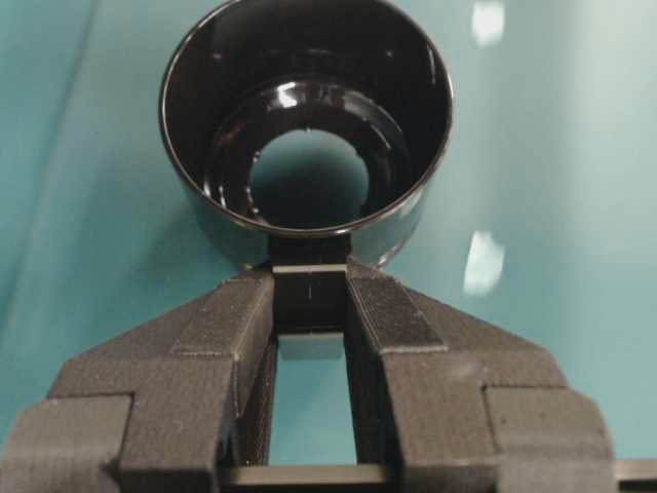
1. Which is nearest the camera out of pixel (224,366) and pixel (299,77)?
Pixel (224,366)
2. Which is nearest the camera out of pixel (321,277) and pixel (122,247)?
Pixel (321,277)
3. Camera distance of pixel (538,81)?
0.240 m
